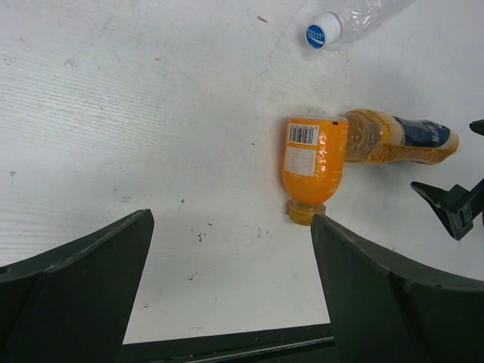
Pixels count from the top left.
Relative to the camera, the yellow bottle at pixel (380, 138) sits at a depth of 32.4 centimetres.
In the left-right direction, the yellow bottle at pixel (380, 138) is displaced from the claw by 15.6 centimetres right.
